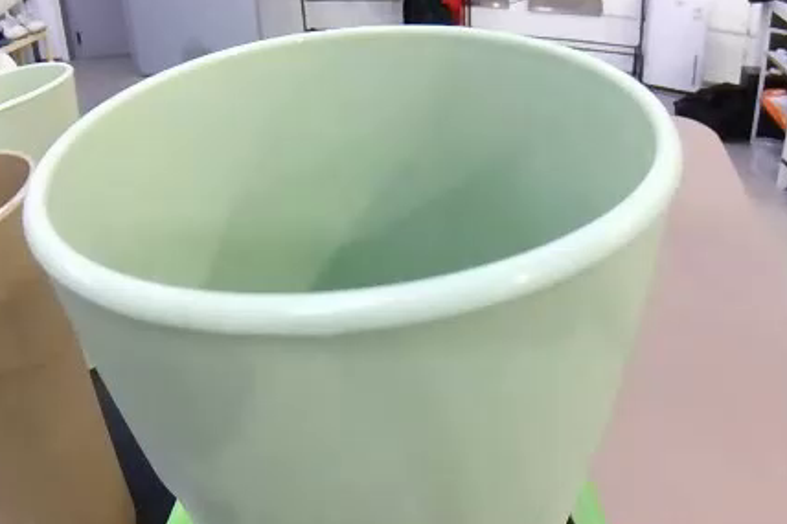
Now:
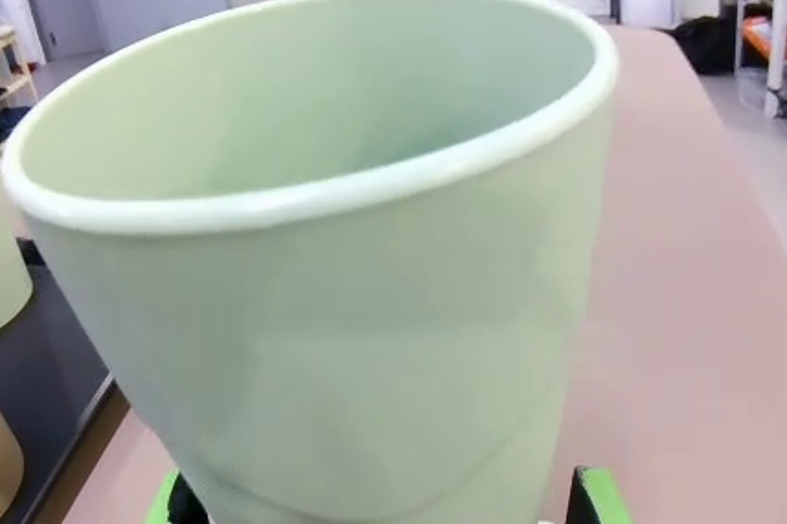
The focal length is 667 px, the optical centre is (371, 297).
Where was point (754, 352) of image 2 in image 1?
[782, 456]
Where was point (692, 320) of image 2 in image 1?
[733, 424]
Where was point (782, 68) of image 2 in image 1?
out of view
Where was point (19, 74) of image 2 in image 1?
hidden
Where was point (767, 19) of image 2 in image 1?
out of view
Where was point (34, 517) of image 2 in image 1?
out of view
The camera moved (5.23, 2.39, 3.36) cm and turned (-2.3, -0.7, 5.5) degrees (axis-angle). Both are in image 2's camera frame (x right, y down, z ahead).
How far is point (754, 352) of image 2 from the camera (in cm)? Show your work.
Match in image 1: (782, 456)
Lens distortion: too large to triangulate
Depth ~ 24.2 cm
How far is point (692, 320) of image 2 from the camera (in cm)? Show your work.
Match in image 1: (733, 424)
Lens distortion: too large to triangulate
Depth ~ 26.2 cm
